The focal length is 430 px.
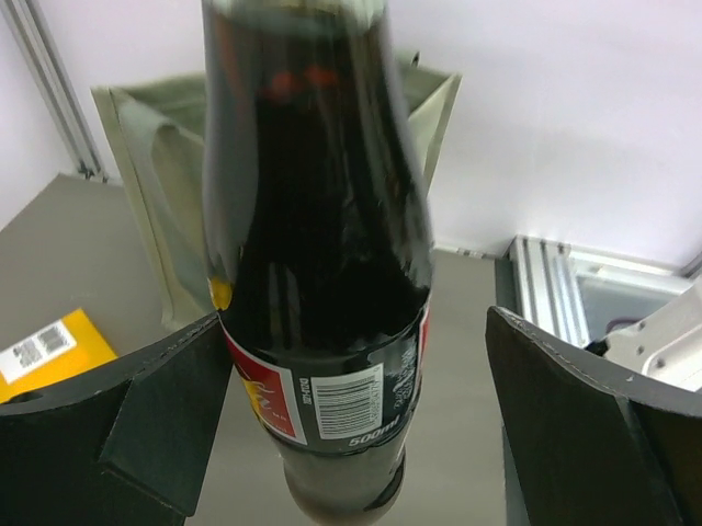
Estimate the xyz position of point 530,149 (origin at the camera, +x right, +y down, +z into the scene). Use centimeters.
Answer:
(23.8, -15.7, 58.5)

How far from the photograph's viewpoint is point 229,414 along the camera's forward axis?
46.8 cm

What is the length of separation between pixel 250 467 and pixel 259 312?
0.400 m

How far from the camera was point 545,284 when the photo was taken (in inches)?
25.29

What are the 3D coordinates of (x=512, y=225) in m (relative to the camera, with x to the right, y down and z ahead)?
(0.251, -0.062, 0.687)

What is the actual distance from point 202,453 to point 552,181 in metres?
0.620

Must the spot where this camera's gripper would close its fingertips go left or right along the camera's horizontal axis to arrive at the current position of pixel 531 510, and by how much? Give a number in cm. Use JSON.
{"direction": "right", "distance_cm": 4.4}

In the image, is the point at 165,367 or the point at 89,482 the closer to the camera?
the point at 89,482

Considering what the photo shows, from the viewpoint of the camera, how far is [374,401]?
4.64 inches

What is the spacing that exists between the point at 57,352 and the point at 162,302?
120 mm

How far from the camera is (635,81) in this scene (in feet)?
1.640

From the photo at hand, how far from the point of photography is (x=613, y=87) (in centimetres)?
50.8

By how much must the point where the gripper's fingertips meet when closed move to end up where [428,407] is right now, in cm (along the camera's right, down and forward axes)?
(8.3, 15.0, 35.4)

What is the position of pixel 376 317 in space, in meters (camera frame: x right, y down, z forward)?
(0.005, 0.013, 0.101)

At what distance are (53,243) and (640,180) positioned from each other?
819 millimetres

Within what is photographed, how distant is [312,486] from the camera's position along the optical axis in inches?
6.16

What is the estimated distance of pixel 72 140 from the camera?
0.674 metres

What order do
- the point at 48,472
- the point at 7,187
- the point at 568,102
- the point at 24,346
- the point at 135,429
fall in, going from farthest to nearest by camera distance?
the point at 7,187 → the point at 568,102 → the point at 24,346 → the point at 135,429 → the point at 48,472

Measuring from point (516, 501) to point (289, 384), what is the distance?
0.448m

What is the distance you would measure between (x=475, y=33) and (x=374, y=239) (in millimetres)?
493

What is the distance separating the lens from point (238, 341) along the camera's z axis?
0.110 meters

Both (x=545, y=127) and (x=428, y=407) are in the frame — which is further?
(x=545, y=127)

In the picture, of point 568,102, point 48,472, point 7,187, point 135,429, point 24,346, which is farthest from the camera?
point 7,187

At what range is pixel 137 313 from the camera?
530mm

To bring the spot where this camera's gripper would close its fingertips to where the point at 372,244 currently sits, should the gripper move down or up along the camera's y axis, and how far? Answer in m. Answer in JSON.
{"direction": "up", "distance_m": 0.023}

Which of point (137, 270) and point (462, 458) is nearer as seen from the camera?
point (462, 458)

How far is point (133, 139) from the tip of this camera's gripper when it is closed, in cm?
25.4
